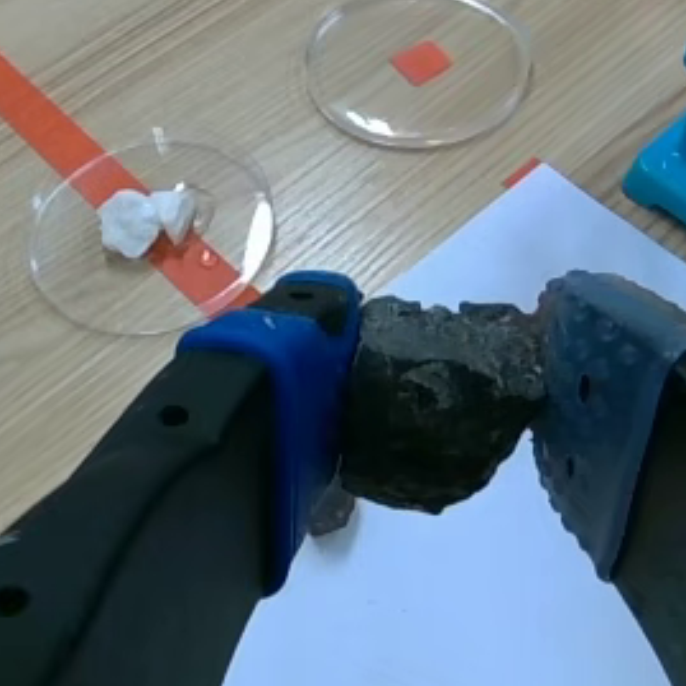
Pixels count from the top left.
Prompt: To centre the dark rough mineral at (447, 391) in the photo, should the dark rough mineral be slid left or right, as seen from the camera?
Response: left

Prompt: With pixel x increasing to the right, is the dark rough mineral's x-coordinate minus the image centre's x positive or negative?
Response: positive

